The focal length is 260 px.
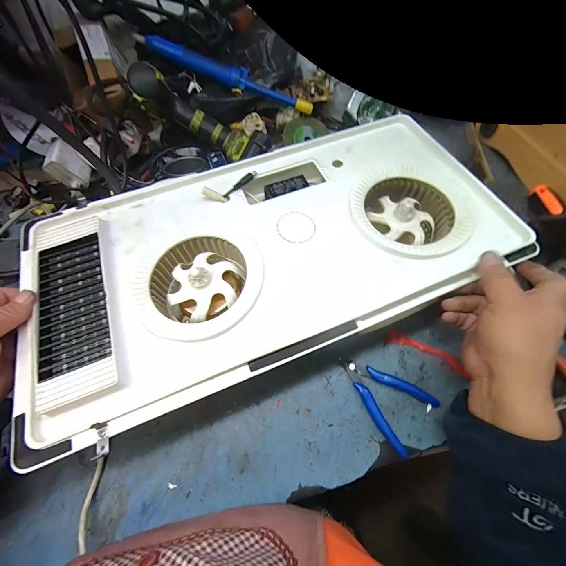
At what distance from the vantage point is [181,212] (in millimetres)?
346

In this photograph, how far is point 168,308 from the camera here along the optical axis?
34.1 cm

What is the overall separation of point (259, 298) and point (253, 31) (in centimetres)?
52.9

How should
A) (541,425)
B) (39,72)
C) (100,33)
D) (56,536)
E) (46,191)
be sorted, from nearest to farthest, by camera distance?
1. (541,425)
2. (56,536)
3. (39,72)
4. (100,33)
5. (46,191)

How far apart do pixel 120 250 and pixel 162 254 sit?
2.18 inches

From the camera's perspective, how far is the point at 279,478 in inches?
11.52

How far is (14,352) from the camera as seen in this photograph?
26.9cm

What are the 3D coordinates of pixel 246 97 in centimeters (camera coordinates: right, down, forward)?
(-6.9, -35.4, 48.8)

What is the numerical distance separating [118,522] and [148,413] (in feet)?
0.501

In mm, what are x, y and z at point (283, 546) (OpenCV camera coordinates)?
(0, 212, 206)

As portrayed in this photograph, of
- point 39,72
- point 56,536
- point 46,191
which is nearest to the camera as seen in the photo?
point 56,536

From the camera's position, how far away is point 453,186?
0.343 metres

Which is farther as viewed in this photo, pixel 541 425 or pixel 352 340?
pixel 352 340

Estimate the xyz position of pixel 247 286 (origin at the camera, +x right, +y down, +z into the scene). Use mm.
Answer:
(-41, 4, 295)

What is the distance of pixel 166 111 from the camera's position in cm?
38.9

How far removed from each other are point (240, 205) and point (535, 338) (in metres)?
0.347

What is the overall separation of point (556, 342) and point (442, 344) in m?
0.139

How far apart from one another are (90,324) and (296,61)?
614mm

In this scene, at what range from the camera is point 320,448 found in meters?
0.305

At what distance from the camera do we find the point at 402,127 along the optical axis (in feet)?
1.330

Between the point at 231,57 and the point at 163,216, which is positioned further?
the point at 231,57

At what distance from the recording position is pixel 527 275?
11.50 inches
